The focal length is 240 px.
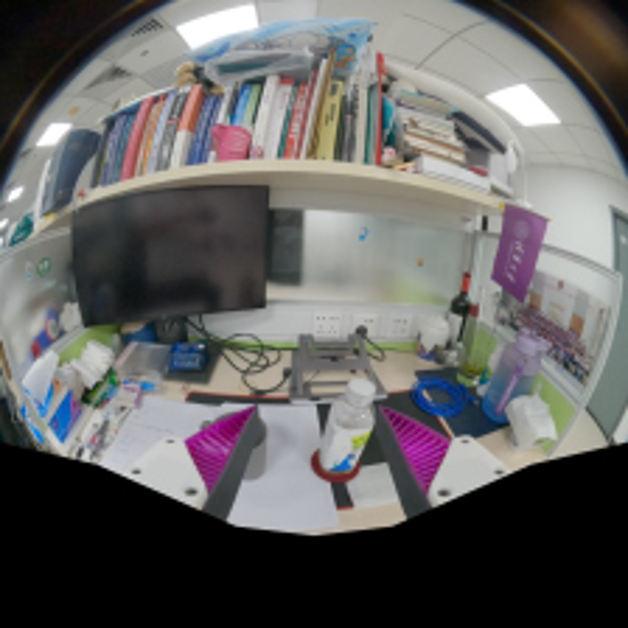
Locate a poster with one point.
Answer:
(520,248)

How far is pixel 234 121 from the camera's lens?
0.352 meters

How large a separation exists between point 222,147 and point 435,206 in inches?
22.79

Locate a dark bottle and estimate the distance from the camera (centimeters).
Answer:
[463,304], 66.3 centimeters

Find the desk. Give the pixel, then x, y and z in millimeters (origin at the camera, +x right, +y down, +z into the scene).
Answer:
(368,511), at (82, 308, 275)

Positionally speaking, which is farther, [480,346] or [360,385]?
[480,346]

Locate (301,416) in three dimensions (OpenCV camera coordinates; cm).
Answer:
(-3.0, 21.8, 48.4)

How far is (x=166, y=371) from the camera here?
55.2 centimetres

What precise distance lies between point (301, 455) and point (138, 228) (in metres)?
0.601

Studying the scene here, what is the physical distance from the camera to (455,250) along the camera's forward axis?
0.698 m

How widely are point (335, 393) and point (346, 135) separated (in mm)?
570

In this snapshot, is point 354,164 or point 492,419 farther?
point 492,419

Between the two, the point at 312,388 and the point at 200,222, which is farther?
the point at 312,388

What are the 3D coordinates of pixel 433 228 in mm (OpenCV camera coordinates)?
(365, -261, 667)

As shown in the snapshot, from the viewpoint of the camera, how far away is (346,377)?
24.75 inches

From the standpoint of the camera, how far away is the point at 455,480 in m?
0.059

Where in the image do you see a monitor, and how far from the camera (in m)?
[169,253], 0.495 m

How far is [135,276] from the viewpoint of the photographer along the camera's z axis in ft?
1.557

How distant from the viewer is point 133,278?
47.3cm

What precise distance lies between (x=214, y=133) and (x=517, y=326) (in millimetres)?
818

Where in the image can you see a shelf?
(267, 180)

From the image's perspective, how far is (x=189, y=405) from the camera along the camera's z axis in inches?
18.52
